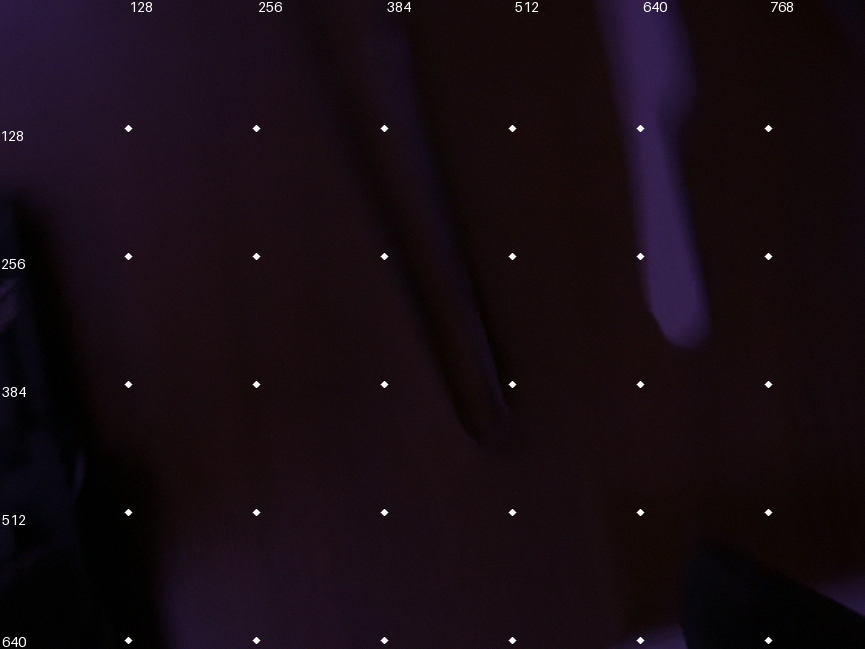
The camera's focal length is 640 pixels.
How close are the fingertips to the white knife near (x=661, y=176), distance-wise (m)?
0.247 m
